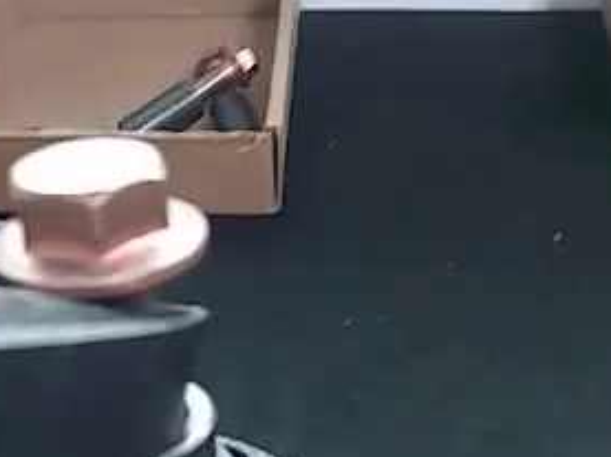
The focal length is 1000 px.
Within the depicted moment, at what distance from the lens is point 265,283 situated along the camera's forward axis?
15.60 inches

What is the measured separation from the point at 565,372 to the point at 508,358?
0.019 metres

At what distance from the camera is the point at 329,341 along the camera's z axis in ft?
1.212

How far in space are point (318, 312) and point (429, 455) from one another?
77mm

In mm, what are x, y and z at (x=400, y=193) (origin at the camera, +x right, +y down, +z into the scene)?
(40, -15, 435)

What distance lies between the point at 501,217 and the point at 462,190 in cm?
2.3

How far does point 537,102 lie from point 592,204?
7.5 centimetres

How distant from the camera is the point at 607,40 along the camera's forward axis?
51.6 cm

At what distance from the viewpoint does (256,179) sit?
16.39 inches

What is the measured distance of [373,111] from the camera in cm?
48.3

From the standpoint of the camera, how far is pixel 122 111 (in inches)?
18.10

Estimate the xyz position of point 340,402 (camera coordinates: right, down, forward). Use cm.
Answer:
(1.2, 6.0, 34.6)

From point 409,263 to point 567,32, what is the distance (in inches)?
7.41

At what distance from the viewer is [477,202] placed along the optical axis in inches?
16.83

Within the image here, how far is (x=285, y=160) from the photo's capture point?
1.493ft

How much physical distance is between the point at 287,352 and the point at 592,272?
0.386 ft

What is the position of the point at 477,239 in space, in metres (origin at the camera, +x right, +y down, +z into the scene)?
(0.067, 0.005, 0.409)

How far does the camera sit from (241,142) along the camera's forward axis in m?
0.404
